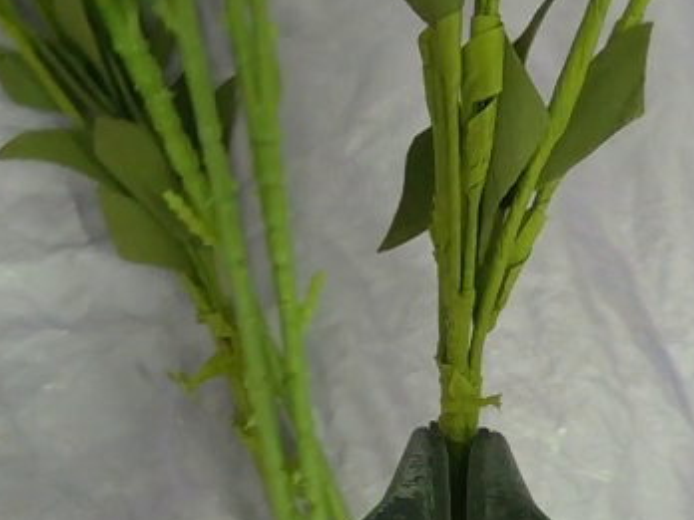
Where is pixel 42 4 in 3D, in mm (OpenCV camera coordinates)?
(-63, -53, 200)

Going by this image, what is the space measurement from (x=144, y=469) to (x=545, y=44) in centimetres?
15.8

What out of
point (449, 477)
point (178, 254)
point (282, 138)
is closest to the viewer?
point (449, 477)

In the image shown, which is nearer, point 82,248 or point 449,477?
point 449,477

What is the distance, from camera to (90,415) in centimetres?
21.0

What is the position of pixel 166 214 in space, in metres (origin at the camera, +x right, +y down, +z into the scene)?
(-0.039, -0.009, 0.200)

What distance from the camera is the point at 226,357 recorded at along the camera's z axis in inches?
8.45

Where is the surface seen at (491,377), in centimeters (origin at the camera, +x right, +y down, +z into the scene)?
(4.0, 3.3, 23.4)

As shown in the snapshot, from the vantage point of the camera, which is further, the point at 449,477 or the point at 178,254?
the point at 178,254

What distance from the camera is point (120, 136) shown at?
0.647ft

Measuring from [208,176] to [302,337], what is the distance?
47 millimetres

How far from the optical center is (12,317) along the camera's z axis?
209 mm

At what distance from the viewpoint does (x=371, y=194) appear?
23.2 centimetres

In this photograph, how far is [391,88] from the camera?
236mm

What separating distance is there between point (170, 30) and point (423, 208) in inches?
3.57

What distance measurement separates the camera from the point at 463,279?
0.128 metres

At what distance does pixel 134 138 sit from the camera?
0.645 feet

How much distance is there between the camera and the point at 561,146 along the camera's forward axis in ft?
0.423

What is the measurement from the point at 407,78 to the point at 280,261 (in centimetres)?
6.2

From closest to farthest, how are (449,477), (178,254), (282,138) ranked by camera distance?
1. (449,477)
2. (178,254)
3. (282,138)

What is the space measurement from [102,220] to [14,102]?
32 millimetres

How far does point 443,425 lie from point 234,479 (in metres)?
0.095
